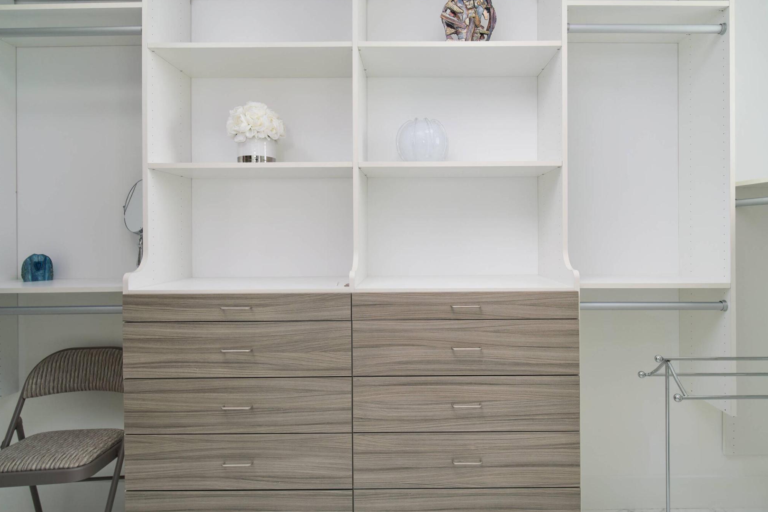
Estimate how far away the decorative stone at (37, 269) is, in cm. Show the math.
Edges: (20, 268), (53, 268)
Physical size ~ 13.9 cm
Size in the image = 53 - 20 = 33 px
Focal length ~ 440 px
Depth = focal length * physical size / size in the image = 440 * 13.9 / 33 = 185.3 cm
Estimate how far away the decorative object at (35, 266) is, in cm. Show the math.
Edges: (20, 268), (53, 269)
Physical size ~ 13.9 cm
Size in the image = sqrt((53 - 20)**2 + (269 - 268)**2) = 33 px
Depth = focal length * physical size / size in the image = 440 * 13.9 / 33 = 185.3 cm
